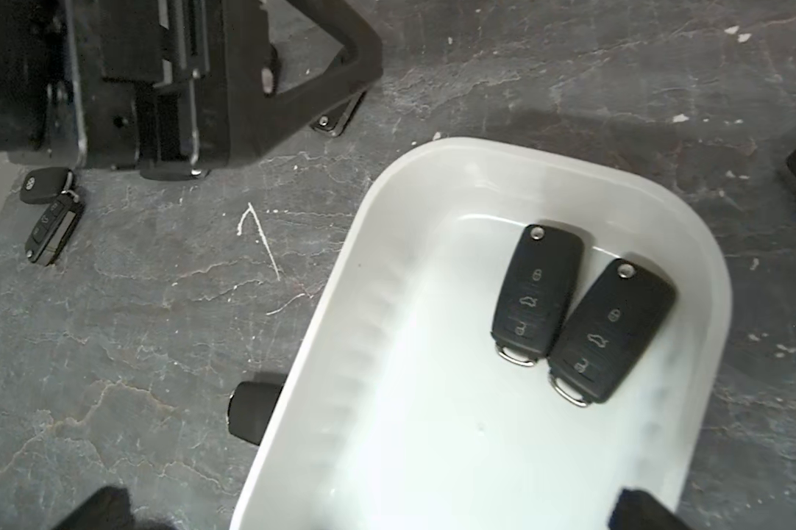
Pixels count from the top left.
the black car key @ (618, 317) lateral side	right
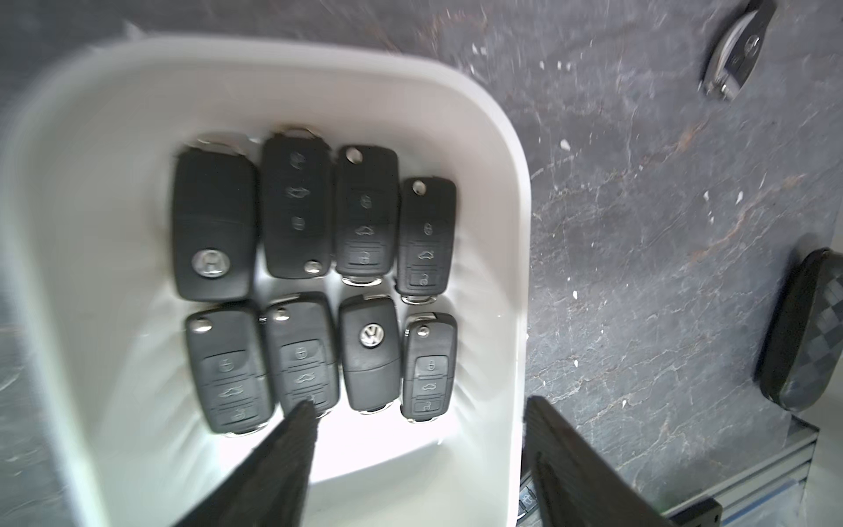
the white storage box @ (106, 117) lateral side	left
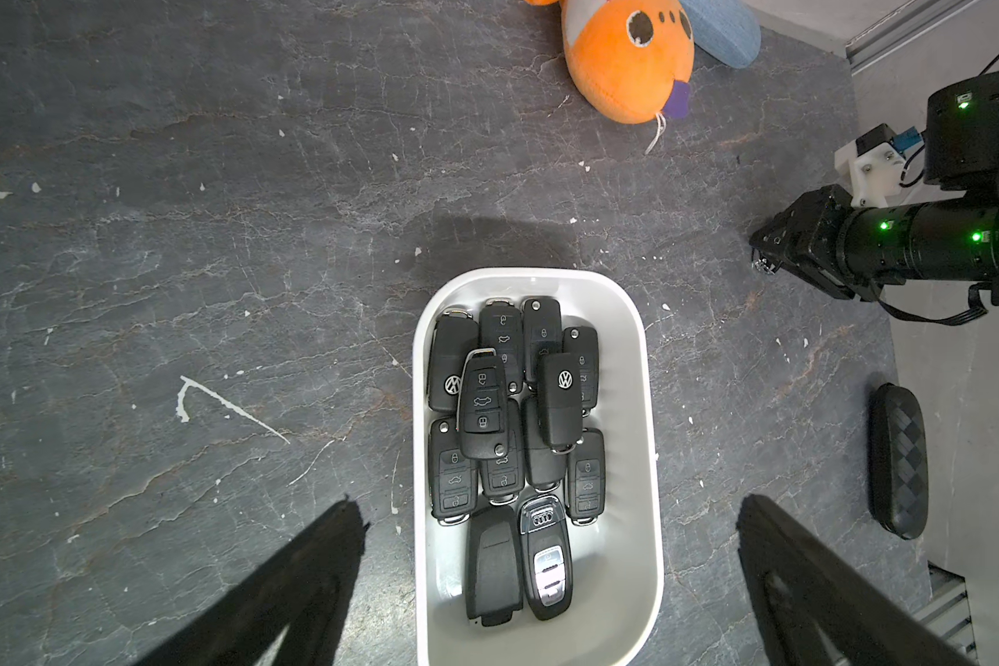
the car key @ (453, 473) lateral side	left
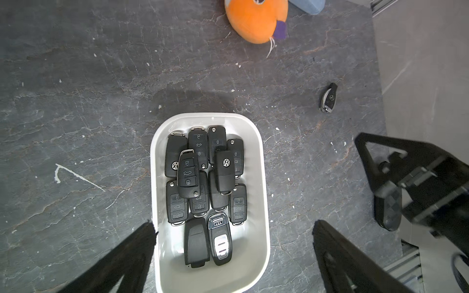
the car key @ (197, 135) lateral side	left
